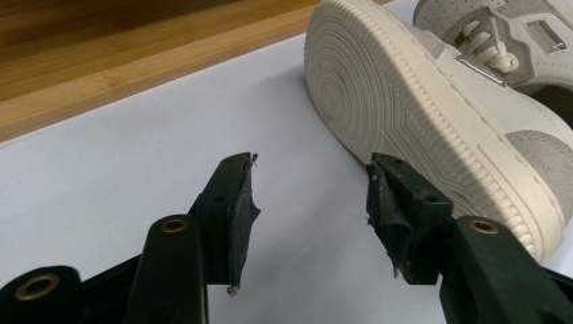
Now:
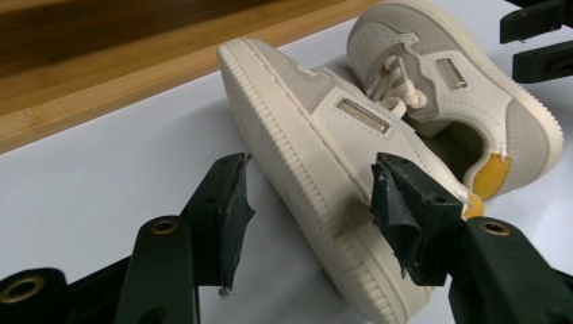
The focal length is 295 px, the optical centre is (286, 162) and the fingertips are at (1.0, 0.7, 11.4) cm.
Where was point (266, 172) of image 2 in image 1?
[345, 137]
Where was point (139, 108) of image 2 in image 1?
[210, 74]
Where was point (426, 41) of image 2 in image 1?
[514, 4]
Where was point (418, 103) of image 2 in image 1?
[509, 66]
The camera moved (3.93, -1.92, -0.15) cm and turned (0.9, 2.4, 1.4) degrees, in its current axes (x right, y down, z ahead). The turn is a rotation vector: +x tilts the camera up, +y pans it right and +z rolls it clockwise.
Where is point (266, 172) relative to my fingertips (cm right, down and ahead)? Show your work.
Same point in image 1: (345, 137)
Lens distortion: small
Without the rotation = (345, 137) rotated by (-0.9, -2.4, -1.4) degrees = (332, 141)
Shift in x = 332 - 266 = 66 px
Pixels from centre = 332 - 286 = 46 px
Depth = (focal length · move right - pixels from centre · move ahead) / shift = (295 · 3.93 - 46 · (-0.15)) / 66 = (1159.35 - (-6.9)) / 66 = 1166.25 / 66 = 17.7 cm
Right of the camera = (x - centre x) · depth / focal length = (266 - 286) · 17.7 / 295 = -1.2 cm
Down from the camera = (y - centre y) · depth / focal length = (172 - 162) · 17.7 / 295 = 0.6 cm
From the fingertips = (right, down, depth) - fingertips = (-1.2, 0.6, 17.7) - (1.0, 0.7, 11.4) = (-2.2, -0.1, 6.3) cm
If I closed now, would that point be between the fingertips? no
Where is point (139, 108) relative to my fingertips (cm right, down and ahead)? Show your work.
Same point in image 1: (210, 74)
Lens distortion: small
Without the rotation = (210, 74) rotated by (-0.9, -2.4, -1.4) degrees = (195, 80)
Shift in x = 195 - 139 = 56 px
Pixels from centre = 195 - 286 = -91 px
Depth = (focal length · move right - pixels from centre · move ahead) / shift = (295 · 3.93 - (-91) · (-0.15)) / 56 = (1159.35 - 13.65) / 56 = 1145.7 / 56 = 20.5 cm
Right of the camera = (x - centre x) · depth / focal length = (139 - 286) · 20.5 / 295 = -10.2 cm
Down from the camera = (y - centre y) · depth / focal length = (108 - 162) · 20.5 / 295 = -3.8 cm
From the fingertips = (right, down, depth) - fingertips = (-10.2, -3.8, 20.5) - (1.0, 0.7, 11.4) = (-11.2, -4.5, 9.1) cm
If I closed now, would that point be between the fingertips? no
